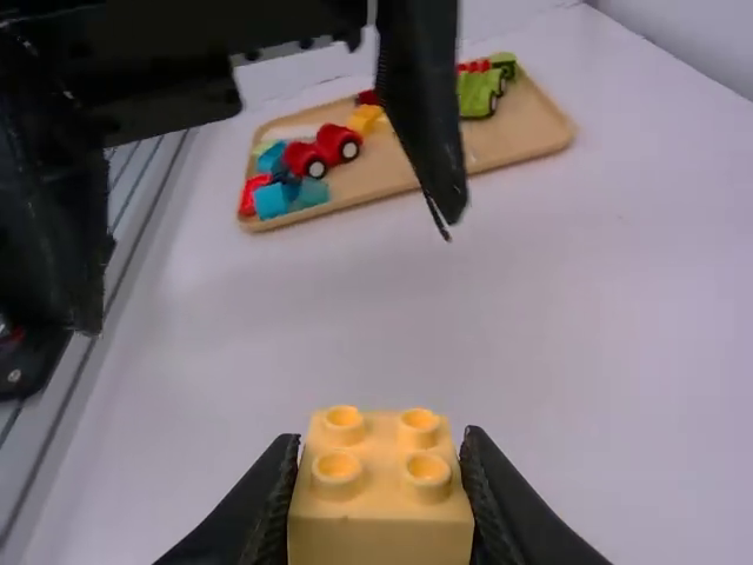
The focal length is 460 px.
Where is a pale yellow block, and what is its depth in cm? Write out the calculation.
Location: (380, 499)
Opposite edges: (295, 485), (460, 485)
Apparent span = 460 - 295 = 165 px
Physical span ~ 2.9 cm
Depth = focal length * physical span / apparent span = 460 * 2.9 / 165 = 8.1 cm
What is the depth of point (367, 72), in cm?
73.7
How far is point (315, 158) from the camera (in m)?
0.526
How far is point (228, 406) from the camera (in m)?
0.351
